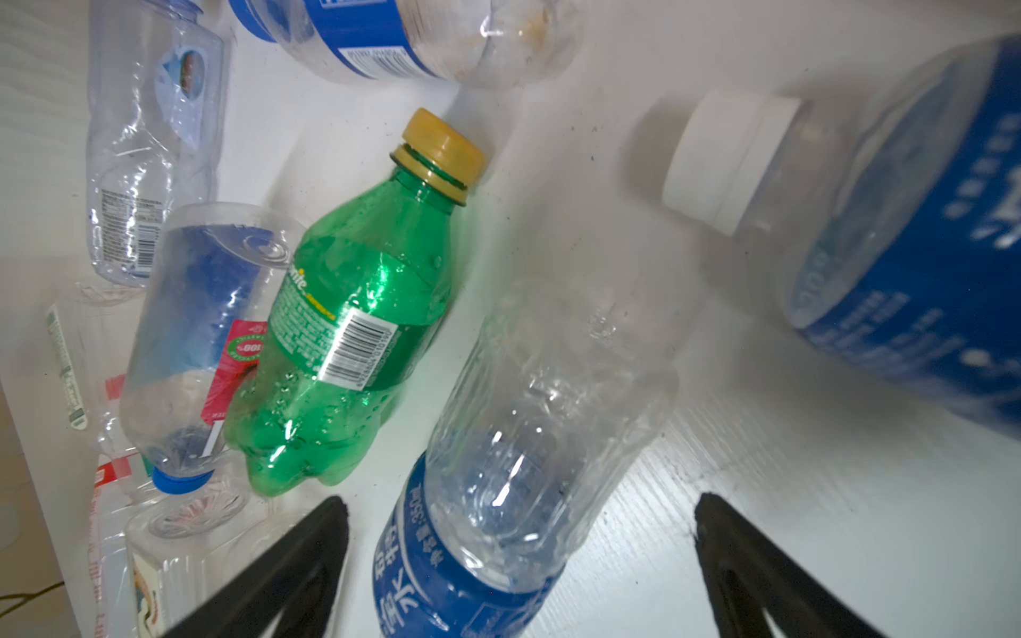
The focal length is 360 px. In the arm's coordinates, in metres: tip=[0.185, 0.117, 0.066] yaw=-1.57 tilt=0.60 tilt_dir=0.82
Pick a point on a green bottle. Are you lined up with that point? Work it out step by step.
Green bottle: pixel (359, 307)
Where the gripper would land if lowered vertically: (586, 432)
Gap right in the picture ≈ -0.071 m
Gap up in the picture ≈ 0.050 m
Picture right, in the arm's axes = (cos(yaw), sin(yaw)) = (cos(-1.57), sin(-1.57)) = (0.001, -1.000)
Picture up, in the arm's axes = (-sin(yaw), cos(yaw)) = (1.000, 0.001)
Move = gap right * picture right + gap up * picture up = -0.071 * (0.001, -1.000) + 0.050 * (1.000, 0.001) = (0.050, 0.071) m
Goal = tip + move = (0.185, 0.117) + (0.050, 0.071) = (0.235, 0.188) m
Distance to move = sqrt(0.050^2 + 0.071^2) = 0.087 m
Lined up (within 0.02 m)? 0.087 >= 0.02, so no
